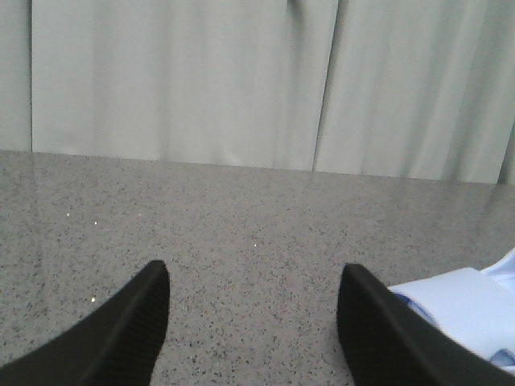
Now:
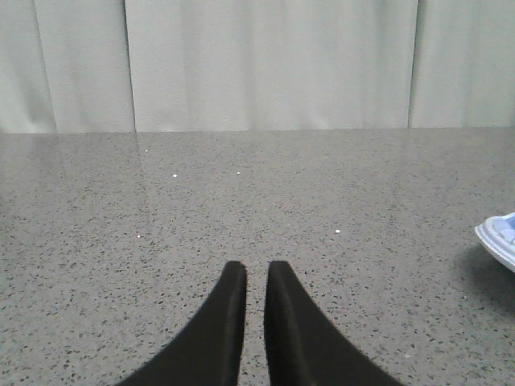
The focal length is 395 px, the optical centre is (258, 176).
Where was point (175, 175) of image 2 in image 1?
[67, 211]
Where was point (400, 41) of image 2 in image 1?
[311, 91]
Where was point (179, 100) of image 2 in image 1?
[85, 121]
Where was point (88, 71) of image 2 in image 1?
out of view
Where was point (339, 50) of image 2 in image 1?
[255, 91]
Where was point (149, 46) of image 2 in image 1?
[54, 61]
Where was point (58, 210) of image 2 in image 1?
out of view
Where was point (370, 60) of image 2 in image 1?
[283, 104]
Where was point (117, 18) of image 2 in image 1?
[19, 27]
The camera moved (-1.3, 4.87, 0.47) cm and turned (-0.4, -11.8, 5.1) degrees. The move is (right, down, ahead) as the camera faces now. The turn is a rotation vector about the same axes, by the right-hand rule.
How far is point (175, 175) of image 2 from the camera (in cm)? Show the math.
Match in image 1: (67, 211)
Lens distortion: small
Without the rotation = (67, 211) rotated by (0.4, 11.8, -5.1) degrees = (163, 218)
Shift in y = 218 - 175 = 43 px
Pixels from centre = 218 - 176 = 42 px
Depth = (focal length * move down - pixels from centre * move ahead) / shift = (395 * 4.87 - 42 * 0.47) / 43 = (1923.65 - 19.74) / 43 = 1903.91 / 43 = 44.3 cm
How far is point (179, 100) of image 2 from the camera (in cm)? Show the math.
Match in image 1: (85, 121)
Lens distortion: small
Without the rotation = (85, 121) rotated by (0.4, 11.8, -5.1) degrees = (171, 133)
Shift in y = 133 - 100 = 33 px
Pixels from centre = 133 - 176 = -43 px
Depth = (focal length * move down - pixels from centre * move ahead) / shift = (395 * 4.87 - (-43) * 0.47) / 33 = (1923.65 - (-20.21)) / 33 = 1943.86 / 33 = 58.9 cm
